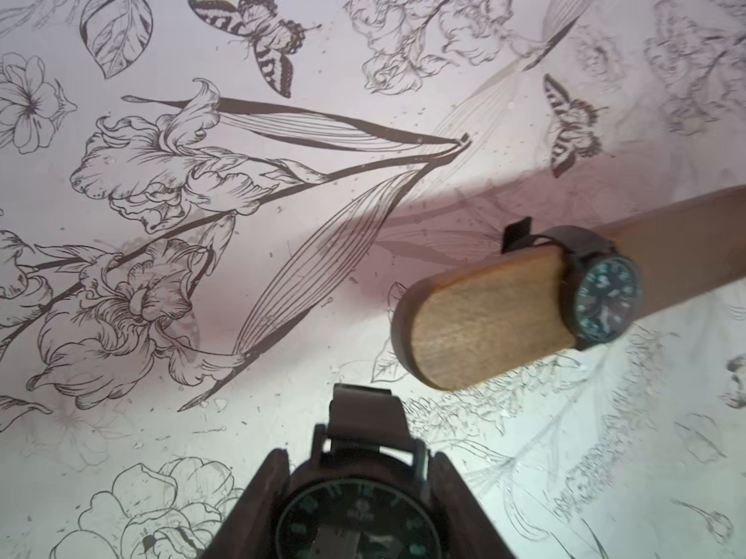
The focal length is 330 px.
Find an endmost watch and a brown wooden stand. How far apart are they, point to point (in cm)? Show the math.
Endmost watch: at (356, 524), depth ≈ 7.1 cm
Brown wooden stand: at (476, 322), depth ≈ 14.6 cm
Offset in the image plane ≈ 6.2 cm
Depth offset = 14.6 − 7.1 = 7.5 cm
Distance = √(offset in the image plane² + depth offset²) = √(6.2² + 7.5²) = 9.7 cm
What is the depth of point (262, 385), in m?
0.205
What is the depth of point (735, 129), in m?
0.320
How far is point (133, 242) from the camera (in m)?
0.206
